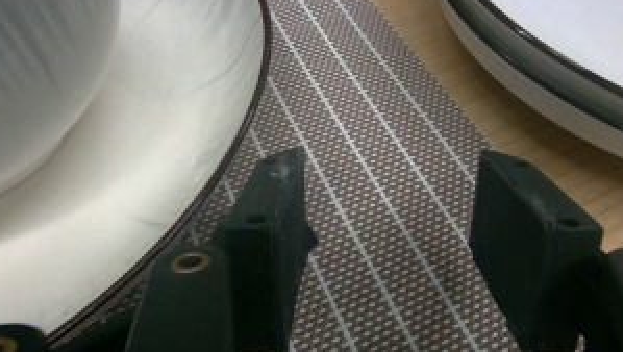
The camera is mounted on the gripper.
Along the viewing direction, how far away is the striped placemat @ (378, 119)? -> 14.1cm
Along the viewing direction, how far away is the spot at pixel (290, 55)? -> 16.0cm
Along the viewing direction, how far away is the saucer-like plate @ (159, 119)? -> 13.7cm
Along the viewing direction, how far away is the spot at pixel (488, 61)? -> 11.8cm
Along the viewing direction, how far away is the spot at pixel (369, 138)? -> 13.7cm
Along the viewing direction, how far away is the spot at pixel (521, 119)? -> 13.8cm
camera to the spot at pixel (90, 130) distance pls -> 13.8cm
